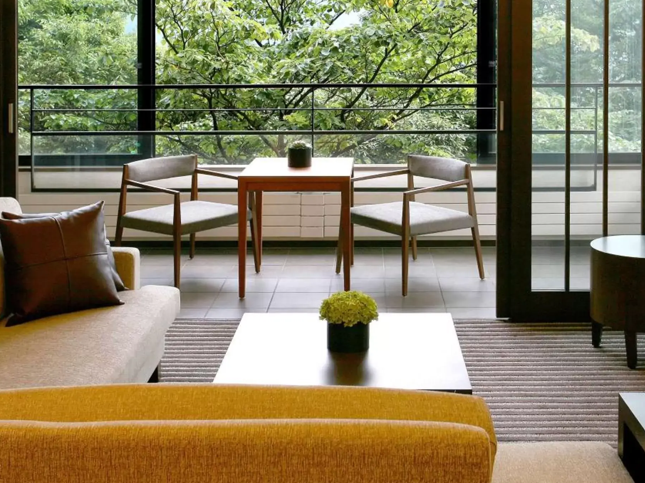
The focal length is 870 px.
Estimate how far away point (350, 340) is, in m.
2.766
